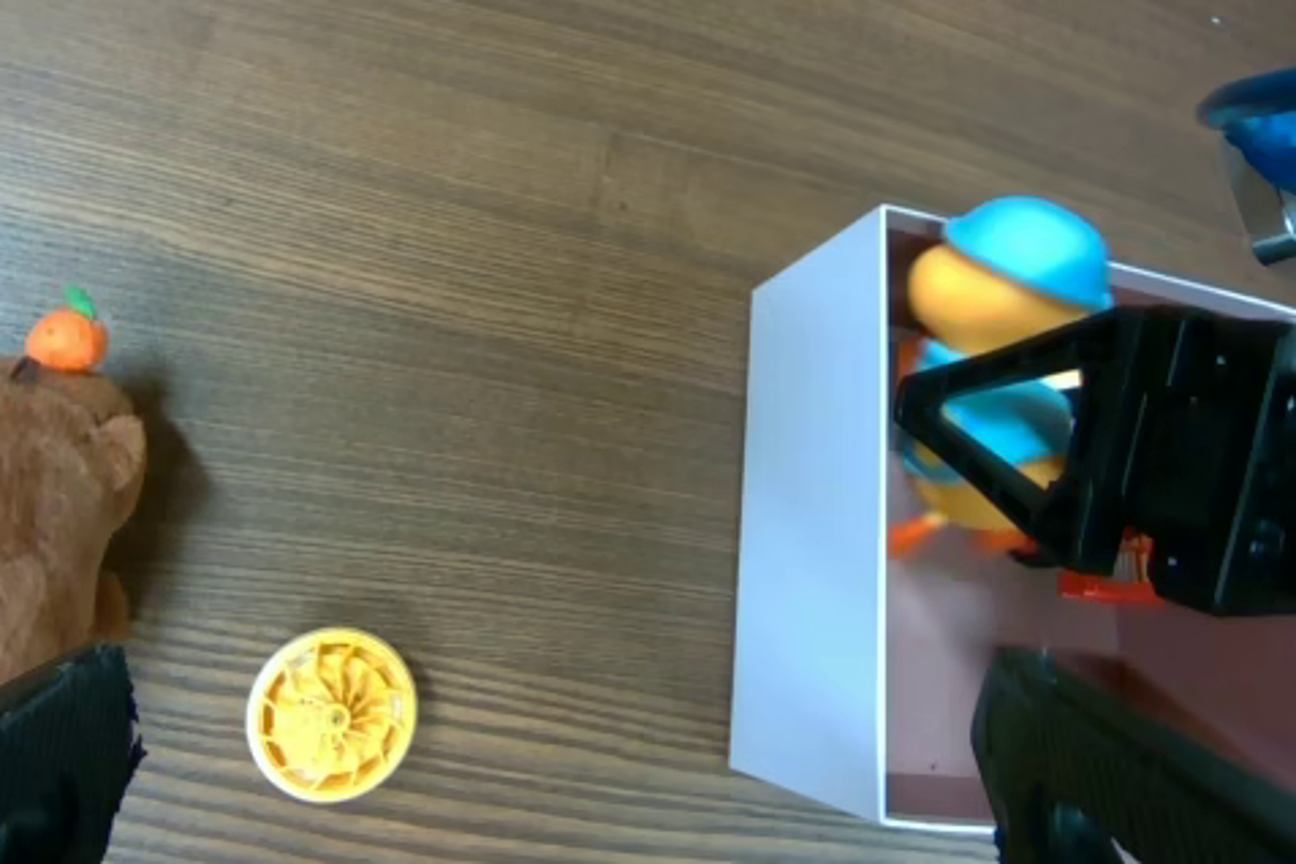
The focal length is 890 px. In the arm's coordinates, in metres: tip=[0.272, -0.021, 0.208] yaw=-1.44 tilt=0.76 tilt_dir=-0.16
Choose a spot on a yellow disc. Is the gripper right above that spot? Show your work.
Yellow disc: at (330, 718)
Where the gripper would land: (382, 637)
Gap right in the image ≈ -0.016 m
Gap up in the image ≈ -0.023 m
Image right, in the arm's axes = (cos(yaw), sin(yaw)) = (cos(-1.44), sin(-1.44)) = (0.130, -0.991)
Image up, in the arm's axes = (-sin(yaw), cos(yaw)) = (0.991, 0.130)
Move = gap right * image right + gap up * image up = -0.016 * (0.130, -0.991) + (-0.023) * (0.991, 0.130) = (-0.025, 0.013) m
New position = tip + move = (0.272, -0.021) + (-0.025, 0.013) = (0.247, -0.008) m
Length of the move = sqrt((-0.025)^2 + 0.013^2) = 0.028 m
Lined up (within 0.02 m)? 0.028 >= 0.02, so no
